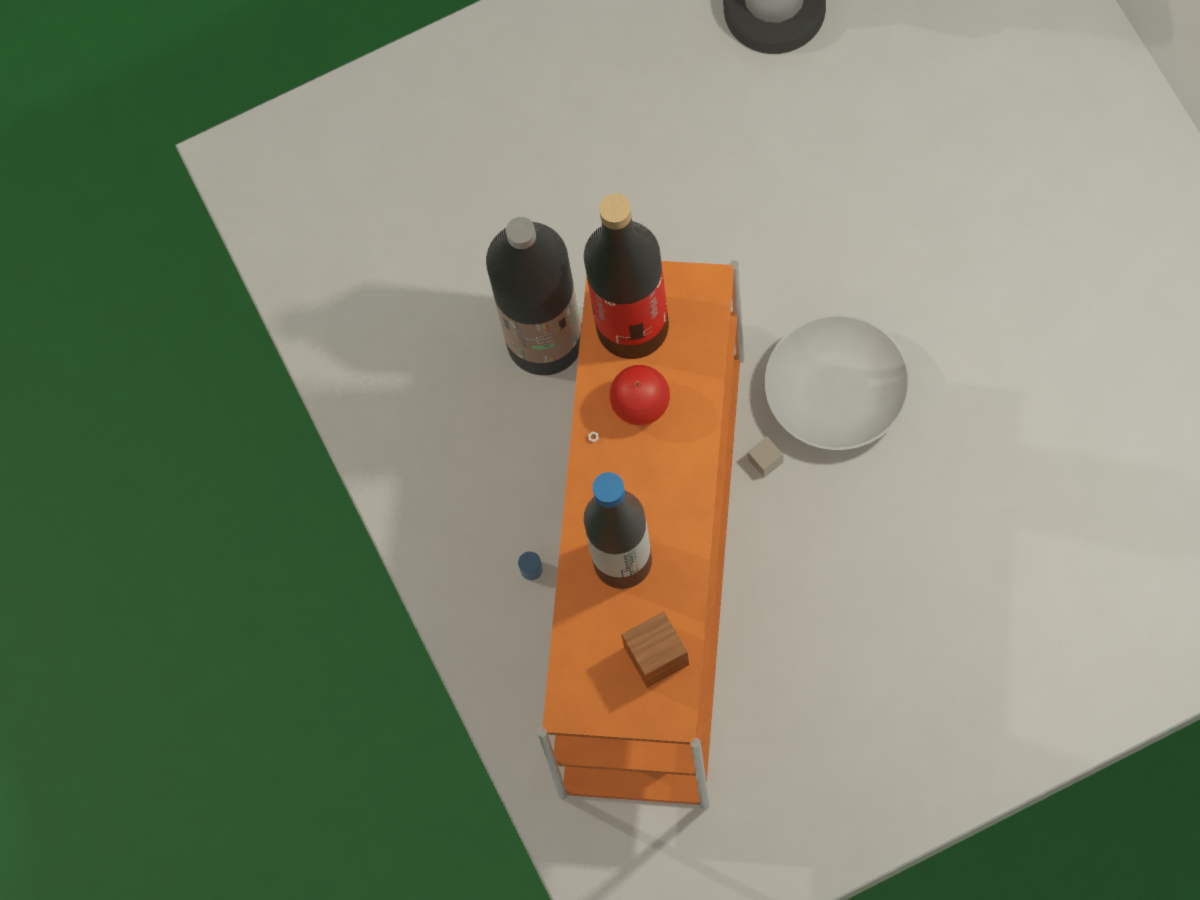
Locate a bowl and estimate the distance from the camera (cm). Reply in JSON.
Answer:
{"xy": [837, 382], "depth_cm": 353.4}

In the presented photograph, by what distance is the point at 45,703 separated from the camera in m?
4.184

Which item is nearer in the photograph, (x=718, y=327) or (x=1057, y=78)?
(x=718, y=327)

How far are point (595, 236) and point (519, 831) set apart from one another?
0.694 m

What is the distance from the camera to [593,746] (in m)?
3.272

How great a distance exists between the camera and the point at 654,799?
338.3cm

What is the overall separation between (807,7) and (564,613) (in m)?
0.872

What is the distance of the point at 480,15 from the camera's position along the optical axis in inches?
146.52

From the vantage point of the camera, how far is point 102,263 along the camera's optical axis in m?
4.392

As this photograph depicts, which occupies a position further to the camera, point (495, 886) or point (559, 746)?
point (495, 886)

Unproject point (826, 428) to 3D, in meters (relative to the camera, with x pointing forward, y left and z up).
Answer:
(3.516, -0.252, 0.024)

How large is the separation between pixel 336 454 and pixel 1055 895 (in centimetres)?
113.7

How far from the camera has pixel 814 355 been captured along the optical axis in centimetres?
354.2

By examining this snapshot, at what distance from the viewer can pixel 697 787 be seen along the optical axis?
3304mm

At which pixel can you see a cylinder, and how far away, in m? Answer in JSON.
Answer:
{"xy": [530, 565], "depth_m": 3.460}

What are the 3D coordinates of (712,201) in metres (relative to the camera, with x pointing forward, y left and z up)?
(3.622, -0.129, 0.285)

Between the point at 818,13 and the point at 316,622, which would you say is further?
the point at 316,622

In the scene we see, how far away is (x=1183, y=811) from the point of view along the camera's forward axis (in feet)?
13.241

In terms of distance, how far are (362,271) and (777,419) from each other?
1.695 ft
